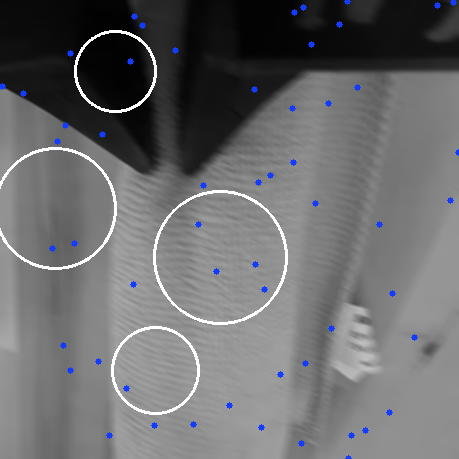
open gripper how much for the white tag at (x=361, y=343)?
10 millimetres
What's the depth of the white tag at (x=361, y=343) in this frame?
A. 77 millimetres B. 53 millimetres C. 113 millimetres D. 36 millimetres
C
